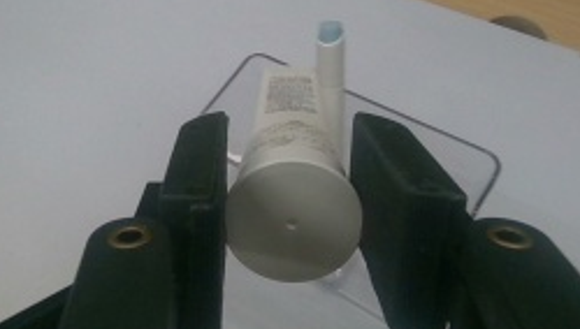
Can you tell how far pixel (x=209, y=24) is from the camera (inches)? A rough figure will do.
16
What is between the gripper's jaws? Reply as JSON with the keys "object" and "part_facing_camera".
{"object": "white squeeze tube", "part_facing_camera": "round cap"}
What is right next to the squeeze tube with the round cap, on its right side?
A slim white stick with a light blue end
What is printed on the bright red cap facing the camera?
The cap is greyish white, not red, and no print is visible on it.
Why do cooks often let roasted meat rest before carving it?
Resting helps the meat hold on to its juices, so less liquid runs out when it is cut.
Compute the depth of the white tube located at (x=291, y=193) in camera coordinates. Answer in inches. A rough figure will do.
3
